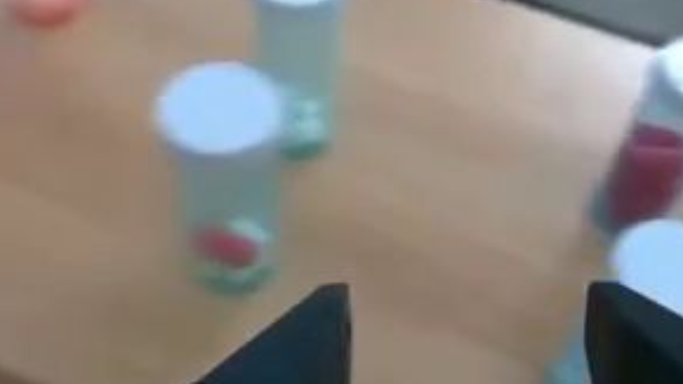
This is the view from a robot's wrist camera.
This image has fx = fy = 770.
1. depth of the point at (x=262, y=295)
About 20.9 cm
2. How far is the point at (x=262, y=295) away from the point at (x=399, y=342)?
About 3.9 cm
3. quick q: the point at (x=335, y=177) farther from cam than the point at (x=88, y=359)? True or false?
True
